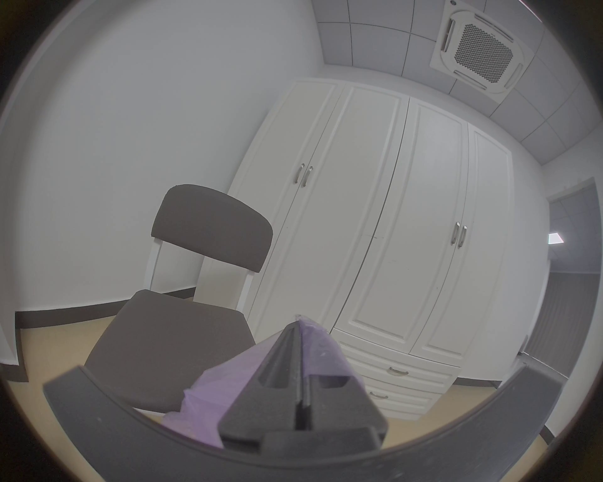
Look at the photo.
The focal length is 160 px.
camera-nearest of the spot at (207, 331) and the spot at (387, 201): the spot at (207, 331)
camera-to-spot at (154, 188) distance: 24.3 in
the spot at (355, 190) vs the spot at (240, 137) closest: the spot at (355, 190)
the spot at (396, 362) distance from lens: 23.0 in
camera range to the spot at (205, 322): 15.4 in
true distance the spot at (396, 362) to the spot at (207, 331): 31.6 in
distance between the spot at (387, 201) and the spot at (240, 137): 41.4 in
